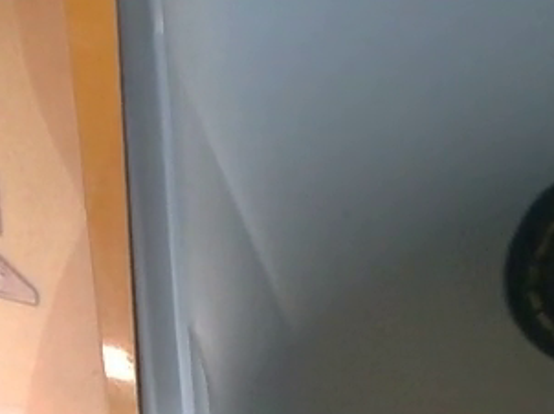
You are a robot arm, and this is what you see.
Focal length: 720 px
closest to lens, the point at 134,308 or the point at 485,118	point at 485,118
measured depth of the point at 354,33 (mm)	87
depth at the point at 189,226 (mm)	102
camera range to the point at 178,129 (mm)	99
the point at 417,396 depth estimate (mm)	94
